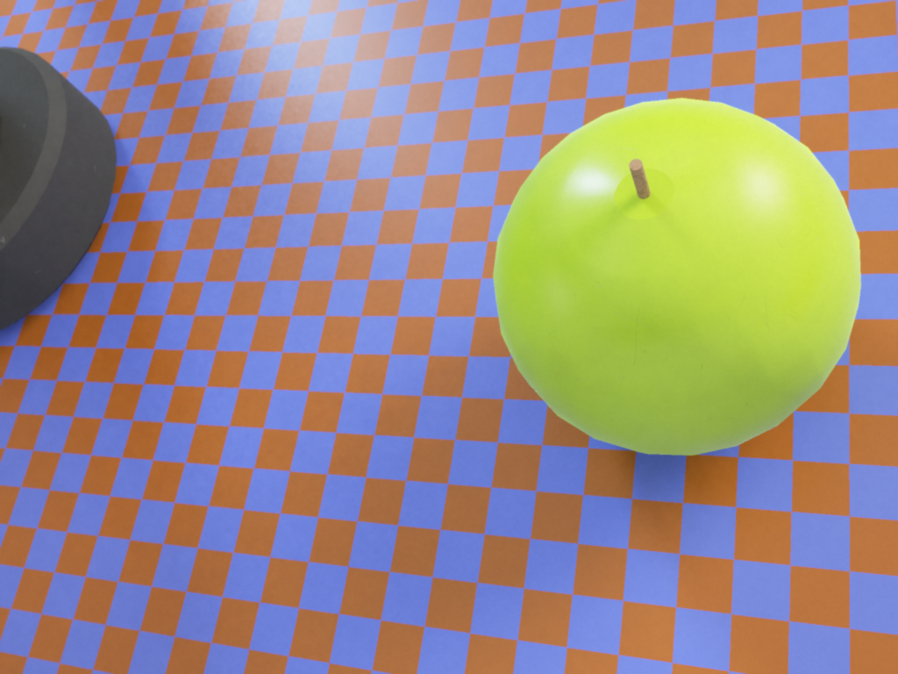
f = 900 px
Seen from the camera, pixel 492,313 lies at a depth of 262mm.
The distance from the camera to pixel 691,202 is 171mm.
The range from the camera to pixel 866,241 is 232mm.
Relative to the camera, pixel 426,313 is deeper than pixel 741,351 by 100mm.
The Euclidean distance from pixel 2,371 to pixel 786,339 measures 270mm.
Pixel 786,339 lies at roughly 172mm from the camera.
The camera is separated from pixel 2,371 by 322mm.
